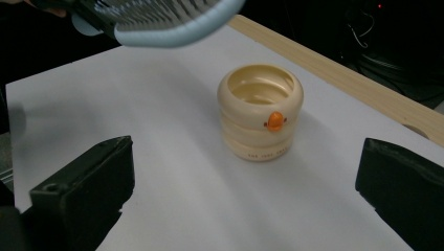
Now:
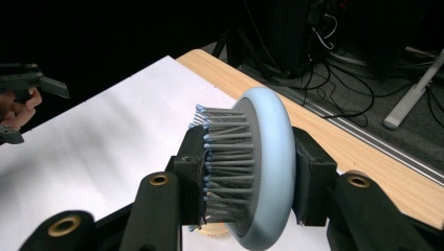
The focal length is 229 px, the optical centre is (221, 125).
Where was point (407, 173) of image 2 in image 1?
out of view
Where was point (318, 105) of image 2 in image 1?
hidden
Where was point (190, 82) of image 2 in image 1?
[230, 37]
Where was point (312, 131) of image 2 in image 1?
[356, 87]
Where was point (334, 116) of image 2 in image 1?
hidden
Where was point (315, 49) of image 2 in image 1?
[348, 48]
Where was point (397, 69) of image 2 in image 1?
[435, 76]
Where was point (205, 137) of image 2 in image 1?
moved
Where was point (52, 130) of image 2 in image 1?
[92, 65]
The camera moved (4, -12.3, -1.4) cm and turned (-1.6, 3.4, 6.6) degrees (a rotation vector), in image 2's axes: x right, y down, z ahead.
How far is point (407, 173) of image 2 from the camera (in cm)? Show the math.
Match in image 1: out of view, so can't triangulate
Depth: about 38.3 cm
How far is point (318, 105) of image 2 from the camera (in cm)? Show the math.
Match in image 1: hidden, so can't triangulate
Depth: about 139.2 cm
